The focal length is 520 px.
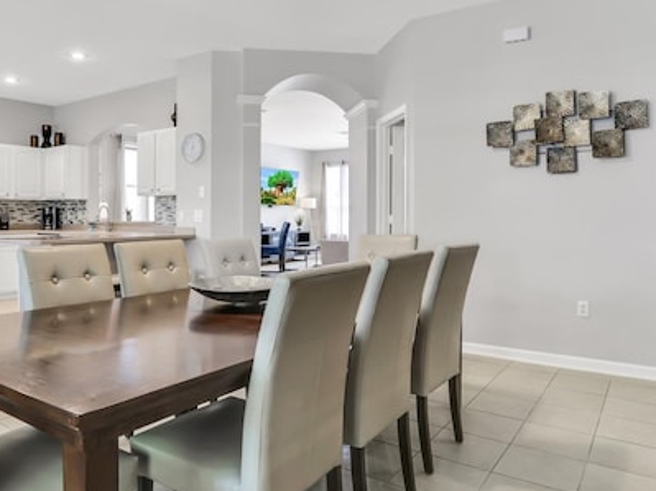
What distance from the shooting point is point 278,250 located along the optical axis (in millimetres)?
9457

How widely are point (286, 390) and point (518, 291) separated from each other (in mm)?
2946

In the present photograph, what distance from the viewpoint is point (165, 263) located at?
2.74 metres

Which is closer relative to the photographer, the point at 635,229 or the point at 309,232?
the point at 635,229

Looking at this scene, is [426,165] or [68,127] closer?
[426,165]

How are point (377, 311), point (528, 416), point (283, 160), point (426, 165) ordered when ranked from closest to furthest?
point (377, 311)
point (528, 416)
point (426, 165)
point (283, 160)

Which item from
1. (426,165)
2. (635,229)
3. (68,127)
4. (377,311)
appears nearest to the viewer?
(377,311)

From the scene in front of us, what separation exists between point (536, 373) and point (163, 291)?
2559mm

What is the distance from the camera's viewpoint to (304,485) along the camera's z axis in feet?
4.92

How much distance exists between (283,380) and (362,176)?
388 centimetres

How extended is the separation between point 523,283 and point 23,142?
6.40m

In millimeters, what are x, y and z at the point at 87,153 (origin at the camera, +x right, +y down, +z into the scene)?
(-3143, -1206, 6488)

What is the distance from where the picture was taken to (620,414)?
2.94 m

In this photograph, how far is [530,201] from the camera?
3.82 metres

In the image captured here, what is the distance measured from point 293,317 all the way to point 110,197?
6.28 metres

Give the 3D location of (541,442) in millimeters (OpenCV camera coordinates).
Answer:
(1012, 935, 2589)

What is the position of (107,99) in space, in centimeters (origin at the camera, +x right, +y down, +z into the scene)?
(-282, -187, 632)

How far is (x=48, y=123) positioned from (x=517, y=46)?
6.14 meters

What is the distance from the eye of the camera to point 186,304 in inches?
88.3

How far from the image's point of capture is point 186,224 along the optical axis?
495 centimetres

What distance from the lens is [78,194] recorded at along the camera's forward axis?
6.50 metres

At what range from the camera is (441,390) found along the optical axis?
338 cm

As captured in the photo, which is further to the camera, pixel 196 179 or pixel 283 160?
pixel 283 160
